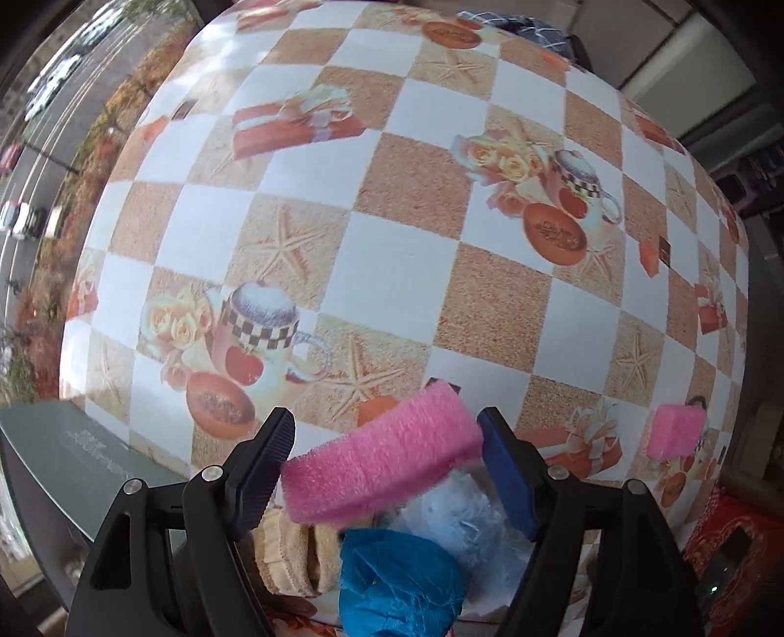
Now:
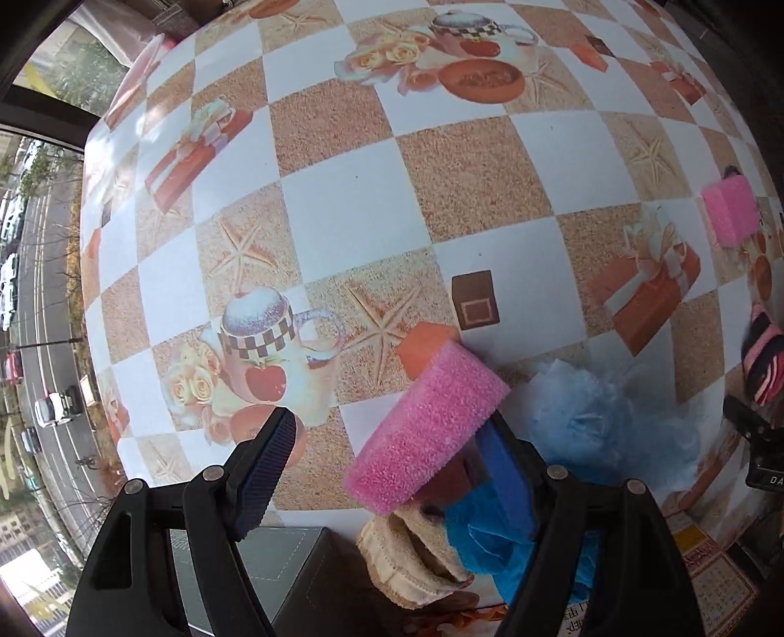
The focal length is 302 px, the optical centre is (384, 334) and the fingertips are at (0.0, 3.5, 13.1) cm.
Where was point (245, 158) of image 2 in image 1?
[334, 167]
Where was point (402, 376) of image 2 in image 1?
[353, 424]
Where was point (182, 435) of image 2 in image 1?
[139, 357]
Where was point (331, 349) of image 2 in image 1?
[312, 375]
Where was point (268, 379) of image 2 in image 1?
[246, 364]
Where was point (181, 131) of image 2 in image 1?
[295, 91]
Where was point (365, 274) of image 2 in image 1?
[370, 337]
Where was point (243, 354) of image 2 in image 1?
[236, 332]
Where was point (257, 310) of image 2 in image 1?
[269, 305]
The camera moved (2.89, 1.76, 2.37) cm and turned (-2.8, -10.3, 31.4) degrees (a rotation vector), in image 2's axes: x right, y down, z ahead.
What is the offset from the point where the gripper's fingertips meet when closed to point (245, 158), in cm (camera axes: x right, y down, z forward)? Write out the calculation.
Match in image 1: (334, 167)
Lens distortion: too large to triangulate
Depth by eye ≈ 14.3 cm
Right of the camera ≈ -8.3 cm
Down from the camera ≈ -10.5 cm
Offset = (right, down, depth) − fingertips = (-8.3, -10.5, 14.3) − (0.0, 3.5, 13.1) = (-8.3, -14.0, 1.2) cm
Between the fingers? no
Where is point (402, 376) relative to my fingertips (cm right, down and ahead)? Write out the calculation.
Match in image 1: (353, 424)
Lens distortion: small
With the camera's turn undone = (353, 424) rotated by (2.8, 10.3, -31.4) degrees = (452, 398)
Disparity in x = 452 − 402 = 50 px
Pixels from centre = 452 − 384 = 68 px
Depth = (focal length × move right − pixels from centre × move ahead) / disparity = (302 × 2.89 − 68 × 2.37) / 50 = (872.78 − 161.16) / 50 = 711.62 / 50 = 14.2 cm
Right of the camera = (x − centre x) × depth / focal length = (402 − 384) × 14.2 / 302 = 0.8 cm
Down from the camera = (y − centre y) × depth / focal length = (376 − 334) × 14.2 / 302 = 2.0 cm
Offset = (right, down, depth) − fingertips = (0.8, 2.0, 14.2) − (0.0, 3.5, 13.1) = (0.8, -1.5, 1.1) cm
Between the fingers? maybe
